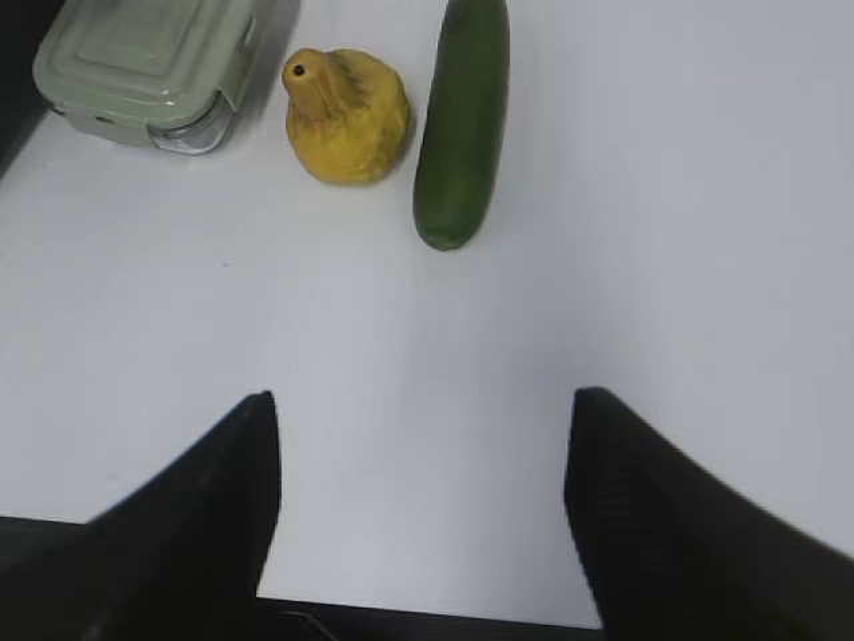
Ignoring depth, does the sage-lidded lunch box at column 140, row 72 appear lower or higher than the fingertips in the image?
higher
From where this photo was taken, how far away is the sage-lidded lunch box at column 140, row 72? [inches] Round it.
13 inches
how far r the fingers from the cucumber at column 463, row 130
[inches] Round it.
10 inches
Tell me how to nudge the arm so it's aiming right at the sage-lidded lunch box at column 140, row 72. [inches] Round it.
6 inches left and 1 inch up
